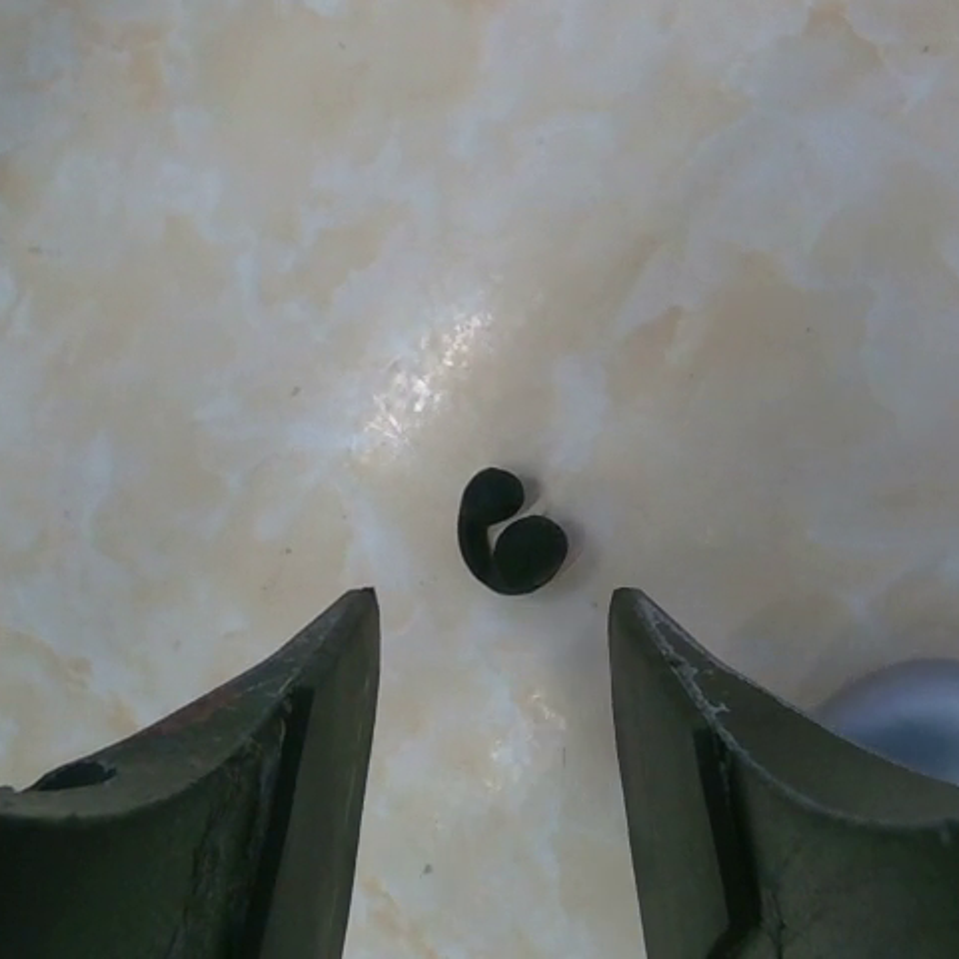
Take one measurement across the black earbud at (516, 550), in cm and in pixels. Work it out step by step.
Actual size: about 2.6 cm
Edge pixels: (466, 490), (545, 584)
Size in pixels = sqrt((545 - 466)^2 + (584 - 490)^2) = 123 px
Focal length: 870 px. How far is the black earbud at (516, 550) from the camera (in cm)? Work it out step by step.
Depth = focal length * actual size / size in pixels = 870 * 2.6 / 123 = 18.4 cm
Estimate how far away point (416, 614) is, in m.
0.199
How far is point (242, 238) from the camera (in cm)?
21.9
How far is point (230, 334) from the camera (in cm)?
21.9
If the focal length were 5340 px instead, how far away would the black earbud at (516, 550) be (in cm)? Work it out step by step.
Depth = focal length * actual size / size in pixels = 5340 * 2.6 / 123 = 112.9 cm
